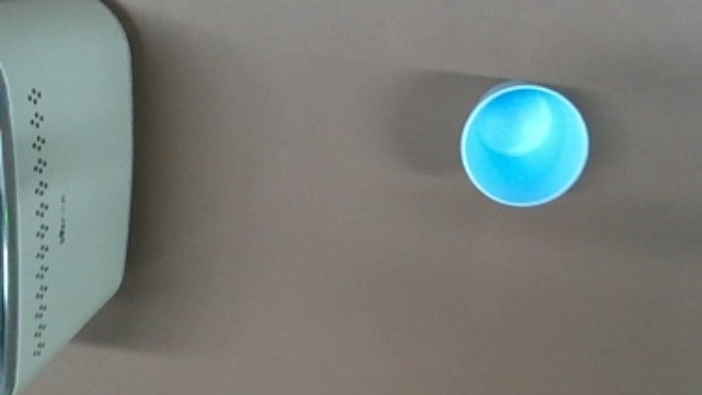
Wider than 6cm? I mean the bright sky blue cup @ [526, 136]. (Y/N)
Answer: Y
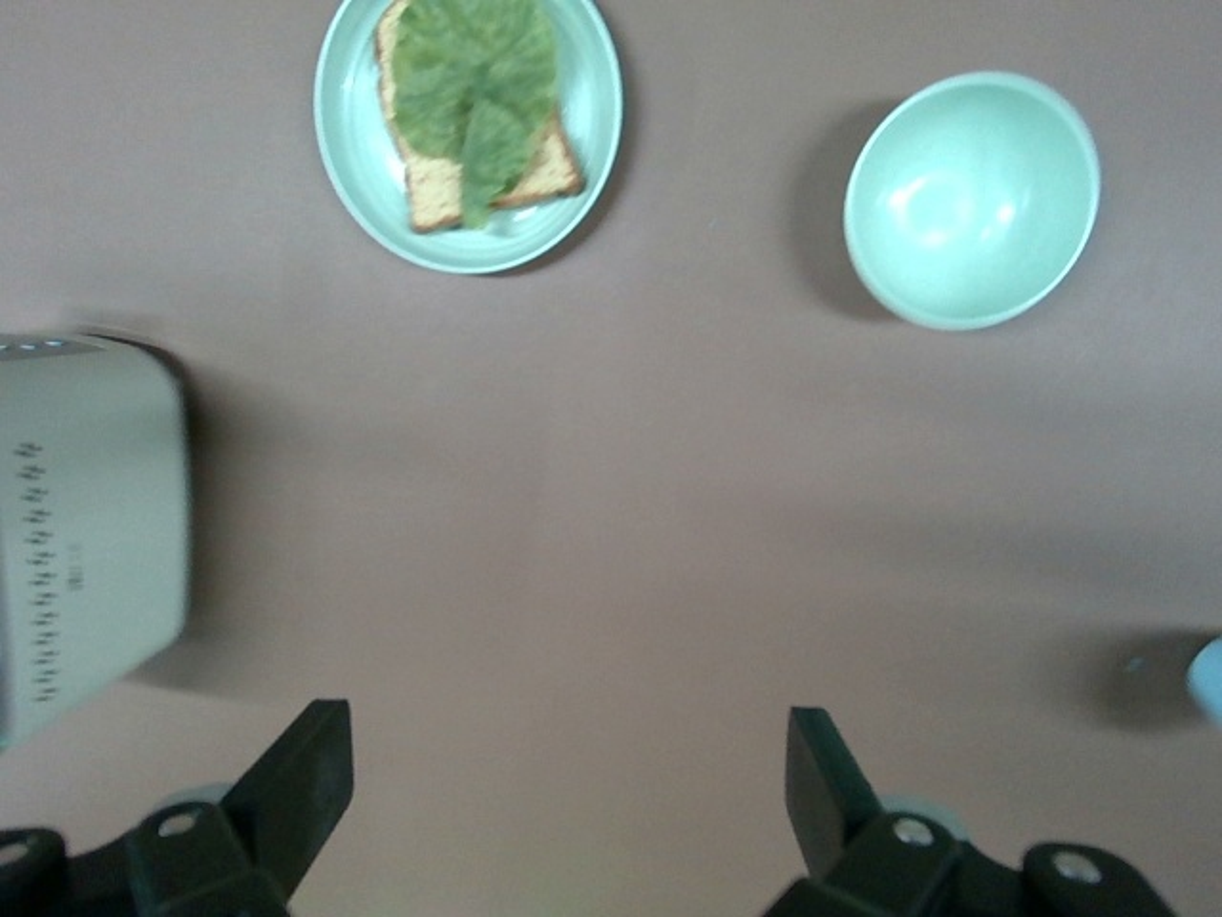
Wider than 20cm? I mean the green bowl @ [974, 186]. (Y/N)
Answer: N
